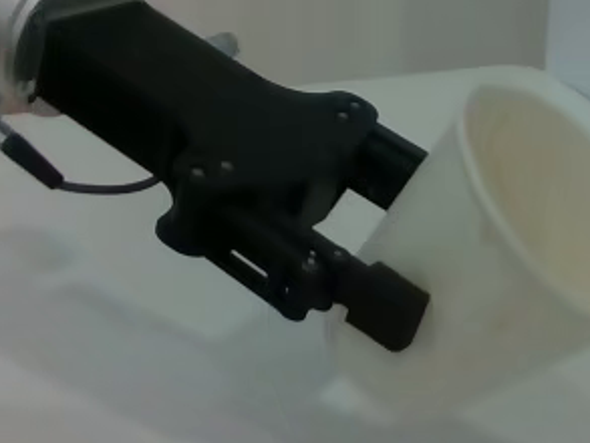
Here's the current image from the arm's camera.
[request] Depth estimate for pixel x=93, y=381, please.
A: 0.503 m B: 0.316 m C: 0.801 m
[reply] A
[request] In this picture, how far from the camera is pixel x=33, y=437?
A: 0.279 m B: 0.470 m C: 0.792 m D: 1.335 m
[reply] B
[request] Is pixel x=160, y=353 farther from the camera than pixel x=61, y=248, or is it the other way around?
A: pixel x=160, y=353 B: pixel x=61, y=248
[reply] B
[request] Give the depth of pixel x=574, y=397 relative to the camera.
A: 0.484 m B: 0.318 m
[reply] A
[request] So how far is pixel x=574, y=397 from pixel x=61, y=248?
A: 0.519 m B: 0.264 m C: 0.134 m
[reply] B
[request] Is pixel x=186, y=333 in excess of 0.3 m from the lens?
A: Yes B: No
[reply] A
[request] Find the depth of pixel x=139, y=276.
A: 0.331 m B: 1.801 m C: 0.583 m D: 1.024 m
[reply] C
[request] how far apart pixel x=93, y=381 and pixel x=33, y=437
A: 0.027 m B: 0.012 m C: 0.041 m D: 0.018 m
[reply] C
